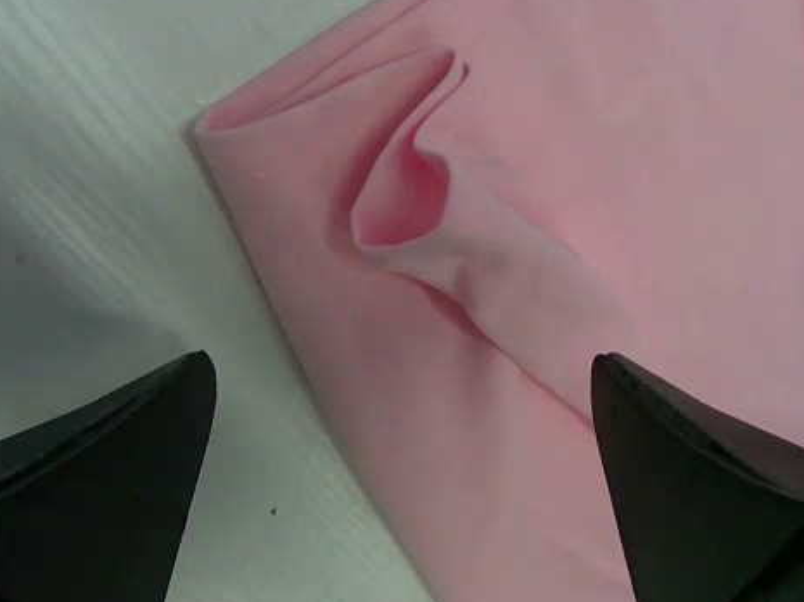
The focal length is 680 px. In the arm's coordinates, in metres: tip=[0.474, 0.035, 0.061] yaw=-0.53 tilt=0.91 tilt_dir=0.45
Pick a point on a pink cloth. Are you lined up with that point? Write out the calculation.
Pink cloth: at (606, 134)
Where the gripper would land if lowered straight down: (320, 330)
Error right in the picture ≈ 0.106 m
Error up in the picture ≈ 0.055 m
Picture right, in the arm's axes = (cos(yaw), sin(yaw)) = (cos(-0.53), sin(-0.53)) = (0.863, -0.506)
Picture up, in the arm's axes = (-sin(yaw), cos(yaw)) = (0.506, 0.863)
Move = error right × picture right + error up × picture up = 0.106 × (0.863, -0.506) + 0.055 × (0.506, 0.863) = (0.119, -0.006) m
Goal = tip + move = (0.474, 0.035) + (0.119, -0.006) = (0.593, 0.029) m
Distance to move = √(0.119² + (-0.006)²) = 0.119 m
Lined up (within 0.02 m)? 0.119 ≥ 0.02, so no
